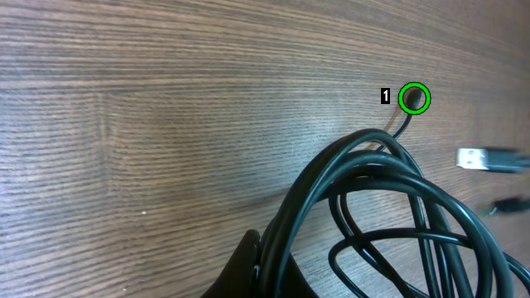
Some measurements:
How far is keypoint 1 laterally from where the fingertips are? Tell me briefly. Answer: It's 4.8 inches to the right.
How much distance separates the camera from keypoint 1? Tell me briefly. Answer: Maybe 8.6 inches.
